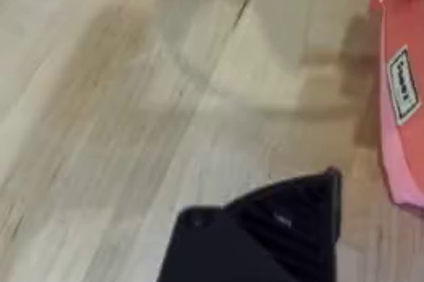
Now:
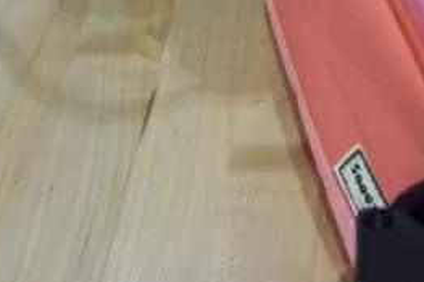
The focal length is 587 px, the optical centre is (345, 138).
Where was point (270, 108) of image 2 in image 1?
[339, 28]
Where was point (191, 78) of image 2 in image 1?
out of view
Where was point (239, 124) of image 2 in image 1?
[313, 32]
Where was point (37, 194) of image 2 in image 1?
[148, 55]
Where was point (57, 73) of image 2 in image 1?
out of view
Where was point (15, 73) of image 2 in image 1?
out of view
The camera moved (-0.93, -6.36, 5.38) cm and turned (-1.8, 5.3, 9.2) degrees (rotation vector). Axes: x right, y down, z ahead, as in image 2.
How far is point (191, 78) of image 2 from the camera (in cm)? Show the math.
Same point in image 1: out of view, so can't triangulate
Depth by eye ≈ 31.6 cm
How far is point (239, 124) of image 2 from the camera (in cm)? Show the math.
Same point in image 1: (313, 32)
Lens distortion: small
Corrected for the turn = (313, 32) rotated by (1.8, -5.3, -9.2) degrees = (240, 23)
Disparity in y = 23 - 124 = -101 px
Pixels from centre = 23 - 138 = -115 px
Depth = (focal length × move down - pixels from centre × move ahead) / disparity = (587 × (-6.36) - (-115) × 5.38) / (-101) = (-3733.32 - (-618.7)) / (-101) = -3114.62 / (-101) = 30.8 cm
